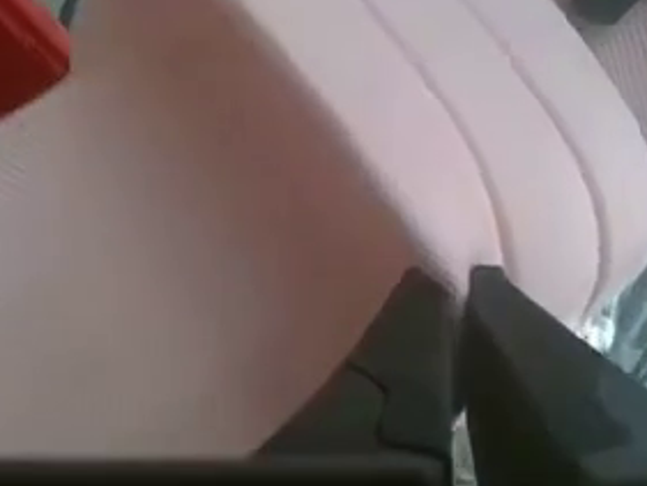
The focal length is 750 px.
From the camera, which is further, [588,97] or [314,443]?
[588,97]

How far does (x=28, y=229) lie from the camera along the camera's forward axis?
0.428 ft

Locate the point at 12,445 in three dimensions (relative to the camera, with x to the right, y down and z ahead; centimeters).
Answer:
(-4.9, 3.2, 12.6)

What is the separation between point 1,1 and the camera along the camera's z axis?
412mm

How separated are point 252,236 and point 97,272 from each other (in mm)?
27

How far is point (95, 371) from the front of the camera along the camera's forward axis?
5.10 inches

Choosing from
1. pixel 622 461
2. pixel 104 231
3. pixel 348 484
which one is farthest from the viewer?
pixel 104 231

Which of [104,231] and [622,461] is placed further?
[104,231]

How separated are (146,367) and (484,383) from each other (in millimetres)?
69

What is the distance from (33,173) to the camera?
0.132 meters

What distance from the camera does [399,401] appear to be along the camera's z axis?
0.221 ft

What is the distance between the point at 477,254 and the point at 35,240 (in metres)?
0.074

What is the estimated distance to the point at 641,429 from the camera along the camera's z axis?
0.062 m

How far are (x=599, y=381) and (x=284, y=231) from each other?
0.065m

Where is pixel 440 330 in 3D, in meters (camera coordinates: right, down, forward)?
(0.013, 0.010, 0.086)

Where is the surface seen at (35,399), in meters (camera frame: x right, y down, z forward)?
(-0.047, 0.025, 0.127)

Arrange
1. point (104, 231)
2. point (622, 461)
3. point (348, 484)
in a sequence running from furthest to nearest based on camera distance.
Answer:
1. point (104, 231)
2. point (622, 461)
3. point (348, 484)

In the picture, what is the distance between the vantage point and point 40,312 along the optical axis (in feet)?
0.424

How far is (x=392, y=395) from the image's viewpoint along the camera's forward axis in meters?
0.069

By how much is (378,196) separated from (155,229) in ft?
0.143

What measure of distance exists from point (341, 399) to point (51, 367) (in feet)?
0.251

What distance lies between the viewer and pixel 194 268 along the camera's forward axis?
13.2cm
